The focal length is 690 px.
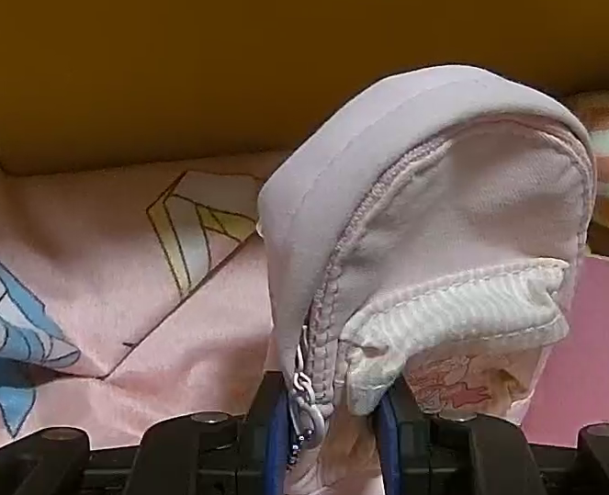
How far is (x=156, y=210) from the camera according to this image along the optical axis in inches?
8.80

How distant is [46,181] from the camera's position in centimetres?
21.7

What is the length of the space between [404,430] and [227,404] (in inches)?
4.32

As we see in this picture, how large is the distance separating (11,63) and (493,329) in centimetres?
13.2

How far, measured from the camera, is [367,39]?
7.41 inches

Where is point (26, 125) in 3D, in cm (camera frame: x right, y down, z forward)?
(-8.2, -3.5, 18.8)

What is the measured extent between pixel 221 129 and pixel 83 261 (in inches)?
2.45

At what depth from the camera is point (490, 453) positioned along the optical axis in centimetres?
9.1

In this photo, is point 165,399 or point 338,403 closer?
point 338,403

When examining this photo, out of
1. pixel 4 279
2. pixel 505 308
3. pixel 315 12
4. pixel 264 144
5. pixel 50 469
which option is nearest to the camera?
pixel 50 469

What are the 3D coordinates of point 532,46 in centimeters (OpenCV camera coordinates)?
(7.5, -6.7, 21.2)

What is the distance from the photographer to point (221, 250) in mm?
226

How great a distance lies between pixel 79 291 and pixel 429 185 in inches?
5.04

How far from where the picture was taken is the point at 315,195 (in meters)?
0.126

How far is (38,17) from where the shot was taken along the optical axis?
14.4cm

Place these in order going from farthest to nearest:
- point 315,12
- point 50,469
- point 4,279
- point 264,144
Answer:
point 264,144 > point 4,279 > point 315,12 > point 50,469

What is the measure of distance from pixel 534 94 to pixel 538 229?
1.26 inches

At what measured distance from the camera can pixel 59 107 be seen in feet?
0.604

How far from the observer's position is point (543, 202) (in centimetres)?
14.1

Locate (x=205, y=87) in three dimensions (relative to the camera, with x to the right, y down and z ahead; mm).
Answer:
(-29, -46, 195)

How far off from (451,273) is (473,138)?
30 millimetres

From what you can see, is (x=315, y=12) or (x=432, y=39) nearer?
(x=315, y=12)

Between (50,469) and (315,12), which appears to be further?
(315,12)
